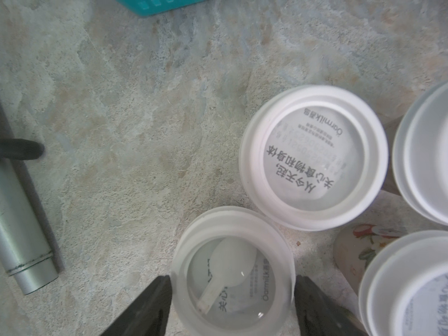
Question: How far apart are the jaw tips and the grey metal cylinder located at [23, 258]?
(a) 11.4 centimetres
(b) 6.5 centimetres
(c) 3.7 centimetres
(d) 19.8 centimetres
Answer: d

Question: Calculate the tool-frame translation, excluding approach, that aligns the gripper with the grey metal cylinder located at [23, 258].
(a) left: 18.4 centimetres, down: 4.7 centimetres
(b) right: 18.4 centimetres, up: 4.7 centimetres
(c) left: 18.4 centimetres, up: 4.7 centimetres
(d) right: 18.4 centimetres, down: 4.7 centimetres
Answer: a

